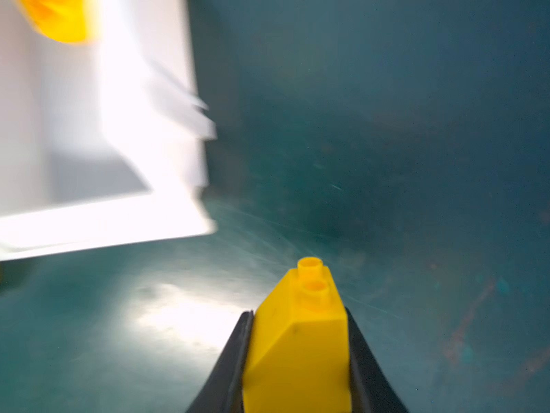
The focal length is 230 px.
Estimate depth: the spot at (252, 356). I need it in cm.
7.5 cm
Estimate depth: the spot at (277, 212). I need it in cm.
14.6 cm
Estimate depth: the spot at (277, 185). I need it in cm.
14.5 cm
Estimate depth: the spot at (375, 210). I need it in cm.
14.2 cm
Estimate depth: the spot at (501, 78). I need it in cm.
12.9 cm
